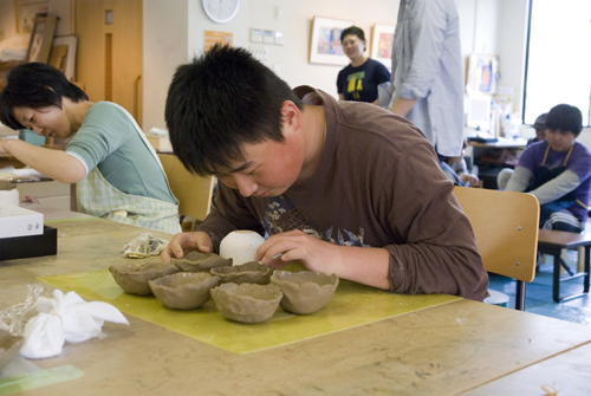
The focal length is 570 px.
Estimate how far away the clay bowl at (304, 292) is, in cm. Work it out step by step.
Opposite edges: (270, 282), (338, 284)
True size ≈ 9.3 cm
Size in the image = √((338 − 270)² + (284 − 282)²) = 68 px
Distance from the camera = focal length × true size ÷ size in the image = 570 × 9.3 ÷ 68 = 78.0 cm
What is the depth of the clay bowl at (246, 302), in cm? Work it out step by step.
Opposite edges: (210, 294), (282, 297)
True size ≈ 9.3 cm
Size in the image = √((282 − 210)² + (297 − 294)²) = 72 px
Distance from the camera = focal length × true size ÷ size in the image = 570 × 9.3 ÷ 72 = 73.6 cm
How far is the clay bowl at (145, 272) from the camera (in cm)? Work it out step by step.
Opposite edges: (108, 269), (177, 269)
True size ≈ 10.5 cm
Size in the image = 177 − 108 = 69 px
Distance from the camera = focal length × true size ÷ size in the image = 570 × 10.5 ÷ 69 = 86.7 cm
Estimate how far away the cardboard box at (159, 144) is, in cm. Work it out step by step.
Opposite edges: (146, 136), (172, 152)
True size ≈ 18.5 cm
Size in the image = √((172 − 146)² + (152 − 136)²) = 31 px
Distance from the camera = focal length × true size ÷ size in the image = 570 × 18.5 ÷ 31 = 340.2 cm
